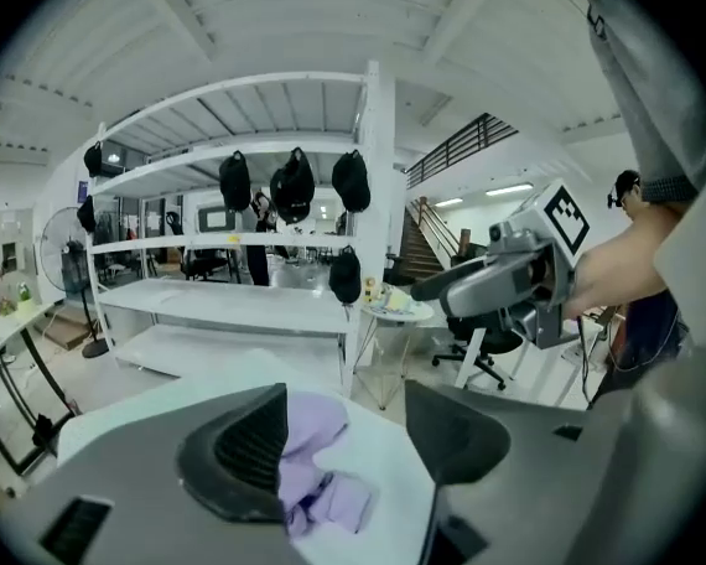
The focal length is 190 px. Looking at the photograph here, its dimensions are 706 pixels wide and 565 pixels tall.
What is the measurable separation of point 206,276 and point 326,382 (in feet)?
7.46

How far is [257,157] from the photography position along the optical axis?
743 millimetres

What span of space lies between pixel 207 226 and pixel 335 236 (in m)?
0.75

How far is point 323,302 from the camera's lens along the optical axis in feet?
3.88

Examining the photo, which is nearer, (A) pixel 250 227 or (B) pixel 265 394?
(B) pixel 265 394

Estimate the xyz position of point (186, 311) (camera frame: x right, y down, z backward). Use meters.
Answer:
(-0.905, 0.147, -0.793)

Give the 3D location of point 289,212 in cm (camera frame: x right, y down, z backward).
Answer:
(-26.2, -29.5, -73.0)

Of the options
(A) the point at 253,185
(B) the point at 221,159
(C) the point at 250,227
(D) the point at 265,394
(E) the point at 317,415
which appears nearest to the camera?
(D) the point at 265,394

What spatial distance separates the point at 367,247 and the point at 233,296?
938mm

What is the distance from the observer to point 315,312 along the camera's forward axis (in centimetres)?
100.8

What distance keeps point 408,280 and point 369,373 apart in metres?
0.87

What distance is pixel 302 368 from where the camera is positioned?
3.730ft

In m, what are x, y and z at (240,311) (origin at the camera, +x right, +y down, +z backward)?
(-0.595, 0.150, -0.886)

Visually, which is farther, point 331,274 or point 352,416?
point 331,274

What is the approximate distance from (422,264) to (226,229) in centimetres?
401.2

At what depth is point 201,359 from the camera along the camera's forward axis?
101.4 centimetres

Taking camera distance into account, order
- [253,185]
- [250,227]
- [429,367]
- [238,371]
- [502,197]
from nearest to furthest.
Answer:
[238,371]
[250,227]
[253,185]
[429,367]
[502,197]

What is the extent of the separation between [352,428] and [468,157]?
186.27 inches

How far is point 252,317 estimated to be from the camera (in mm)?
850

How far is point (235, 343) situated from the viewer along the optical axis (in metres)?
1.28

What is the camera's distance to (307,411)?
0.34 m

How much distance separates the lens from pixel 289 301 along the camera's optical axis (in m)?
1.12

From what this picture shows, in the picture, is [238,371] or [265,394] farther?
[238,371]
